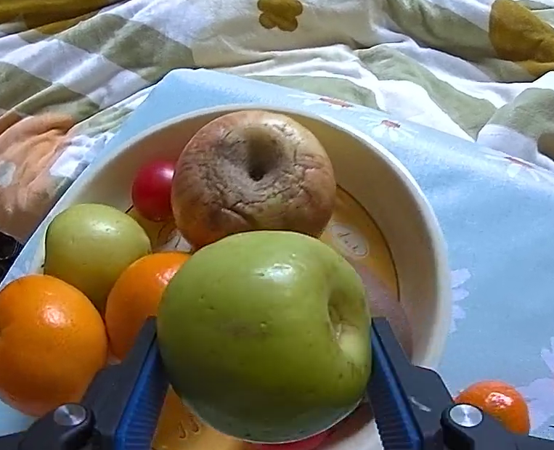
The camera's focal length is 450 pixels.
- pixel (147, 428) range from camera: 8.7cm
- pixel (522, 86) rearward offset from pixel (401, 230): 28.0cm
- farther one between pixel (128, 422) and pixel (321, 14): pixel (321, 14)
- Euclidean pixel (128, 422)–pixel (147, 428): 1.3cm
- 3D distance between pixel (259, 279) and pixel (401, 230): 12.8cm
